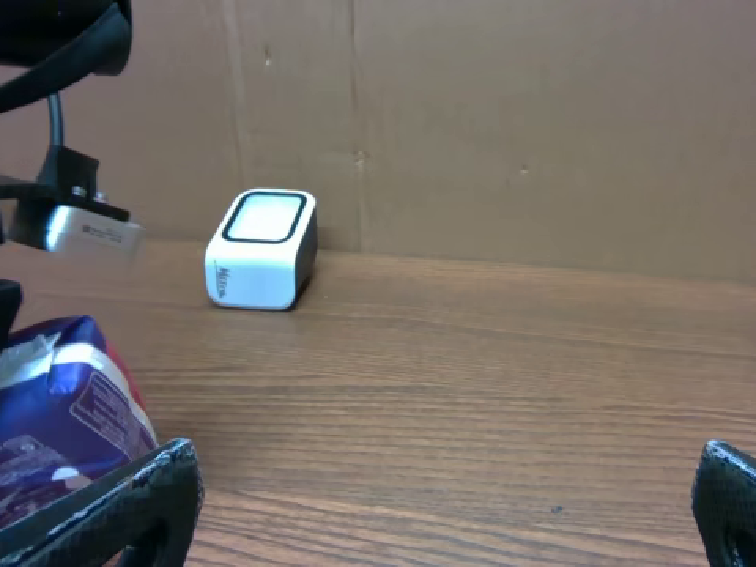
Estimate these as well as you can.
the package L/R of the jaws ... Left.
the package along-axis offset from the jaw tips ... 9.6 cm.
